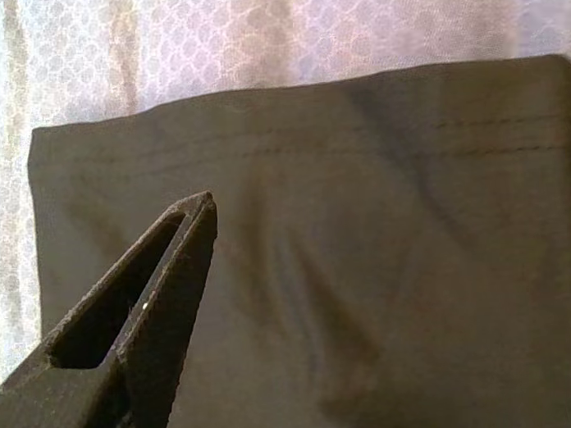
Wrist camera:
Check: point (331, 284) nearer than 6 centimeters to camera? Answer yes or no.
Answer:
No.
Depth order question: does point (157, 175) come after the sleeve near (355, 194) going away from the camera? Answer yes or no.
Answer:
Yes.
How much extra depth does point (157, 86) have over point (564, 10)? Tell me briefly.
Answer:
7.9 centimeters farther.
